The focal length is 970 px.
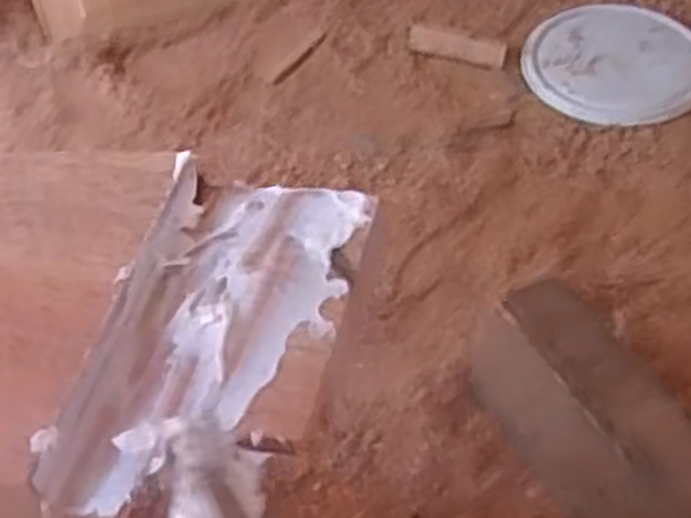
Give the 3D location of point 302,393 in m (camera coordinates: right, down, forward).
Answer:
(-0.010, 0.031, 0.222)

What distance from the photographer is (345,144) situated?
882 millimetres

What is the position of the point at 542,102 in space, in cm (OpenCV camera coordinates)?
(18.4, -14.5, 90.2)

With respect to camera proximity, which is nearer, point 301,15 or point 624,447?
point 624,447

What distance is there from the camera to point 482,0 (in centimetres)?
99.4

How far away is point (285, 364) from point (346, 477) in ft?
1.480

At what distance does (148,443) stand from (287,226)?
0.071m

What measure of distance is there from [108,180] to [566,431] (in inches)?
16.22

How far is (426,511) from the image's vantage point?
64.8cm

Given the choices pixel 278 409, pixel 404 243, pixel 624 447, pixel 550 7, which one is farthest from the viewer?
pixel 550 7

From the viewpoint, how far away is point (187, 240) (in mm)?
264

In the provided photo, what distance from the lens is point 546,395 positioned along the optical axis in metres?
0.609

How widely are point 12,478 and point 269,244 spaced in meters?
0.085

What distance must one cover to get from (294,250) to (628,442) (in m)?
0.381

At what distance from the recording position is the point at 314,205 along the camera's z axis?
0.847 ft

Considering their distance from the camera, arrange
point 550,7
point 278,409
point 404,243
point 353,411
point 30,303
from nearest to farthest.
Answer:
point 278,409 < point 30,303 < point 353,411 < point 404,243 < point 550,7

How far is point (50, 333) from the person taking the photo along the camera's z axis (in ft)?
0.785

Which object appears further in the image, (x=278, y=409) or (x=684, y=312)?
(x=684, y=312)

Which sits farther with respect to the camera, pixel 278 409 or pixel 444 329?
pixel 444 329

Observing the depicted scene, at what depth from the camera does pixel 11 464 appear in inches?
8.51

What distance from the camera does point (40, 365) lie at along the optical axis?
0.233 metres

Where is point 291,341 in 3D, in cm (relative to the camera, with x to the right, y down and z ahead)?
(-1.3, 2.0, 23.2)
